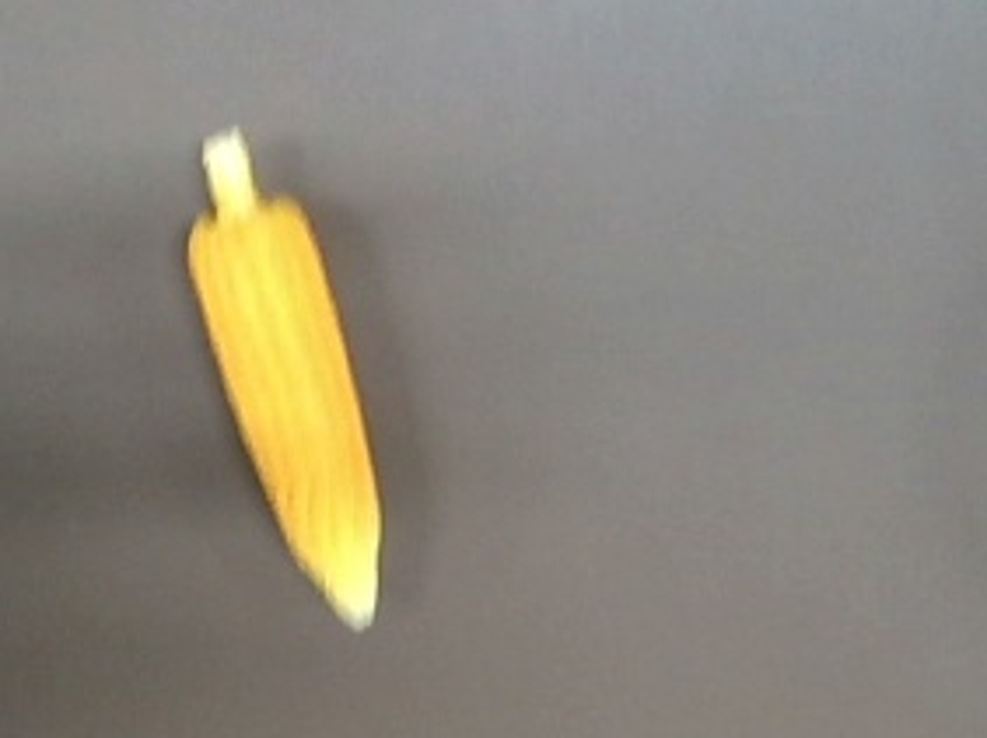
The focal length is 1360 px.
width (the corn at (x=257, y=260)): 0.05 metres.
